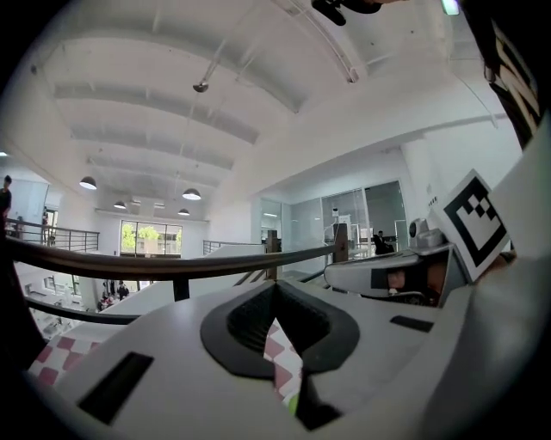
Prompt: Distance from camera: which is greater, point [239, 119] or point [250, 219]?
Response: point [250, 219]

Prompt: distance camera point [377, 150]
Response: 128 cm

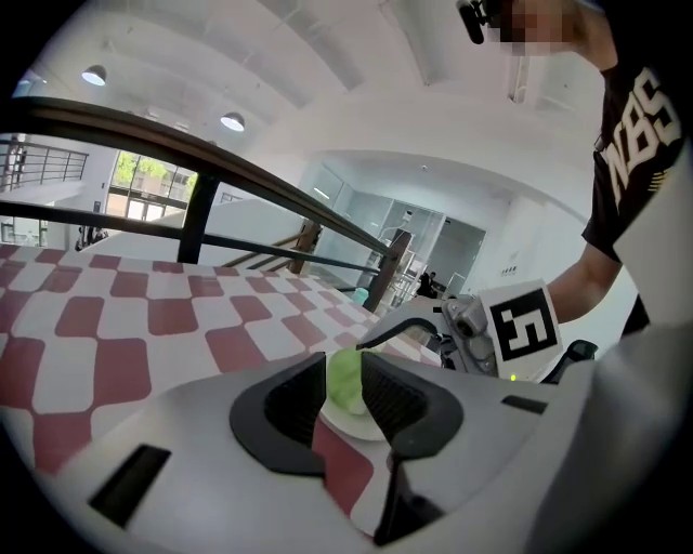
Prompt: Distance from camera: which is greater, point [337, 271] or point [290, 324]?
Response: point [337, 271]

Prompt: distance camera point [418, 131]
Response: 147 cm

